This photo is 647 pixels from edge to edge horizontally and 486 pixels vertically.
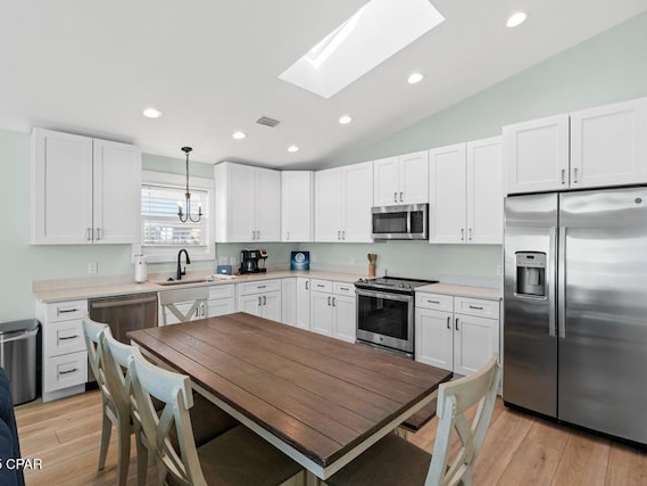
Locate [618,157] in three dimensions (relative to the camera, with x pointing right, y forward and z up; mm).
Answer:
(2116, 2399, 613)

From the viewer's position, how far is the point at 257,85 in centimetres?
300

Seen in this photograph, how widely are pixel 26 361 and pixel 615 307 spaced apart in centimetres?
462

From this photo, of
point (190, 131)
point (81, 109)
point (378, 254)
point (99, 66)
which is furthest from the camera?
point (378, 254)

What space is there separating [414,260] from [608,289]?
204 centimetres

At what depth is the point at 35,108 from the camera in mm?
2807

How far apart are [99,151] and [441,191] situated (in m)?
3.56

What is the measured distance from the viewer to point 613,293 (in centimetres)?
230

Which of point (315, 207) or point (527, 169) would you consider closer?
point (527, 169)

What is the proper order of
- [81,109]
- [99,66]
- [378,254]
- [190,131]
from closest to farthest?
[99,66] < [81,109] < [190,131] < [378,254]

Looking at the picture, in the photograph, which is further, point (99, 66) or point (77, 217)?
point (77, 217)

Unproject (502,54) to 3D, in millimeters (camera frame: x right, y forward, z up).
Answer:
(1641, 3064, 1737)

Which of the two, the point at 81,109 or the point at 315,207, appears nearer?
the point at 81,109

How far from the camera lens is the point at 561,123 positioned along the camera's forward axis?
2604mm

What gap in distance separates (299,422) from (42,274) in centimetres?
343

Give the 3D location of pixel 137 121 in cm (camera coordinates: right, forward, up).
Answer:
(-181, 322, 118)

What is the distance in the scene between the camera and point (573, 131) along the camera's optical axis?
2.55 m

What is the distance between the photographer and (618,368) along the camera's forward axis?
229 cm

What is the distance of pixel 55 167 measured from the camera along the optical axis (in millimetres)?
3080

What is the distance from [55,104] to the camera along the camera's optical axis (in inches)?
110

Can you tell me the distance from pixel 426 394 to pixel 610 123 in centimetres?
246

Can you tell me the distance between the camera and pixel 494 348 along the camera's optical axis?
9.85 ft

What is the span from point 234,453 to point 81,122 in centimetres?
323
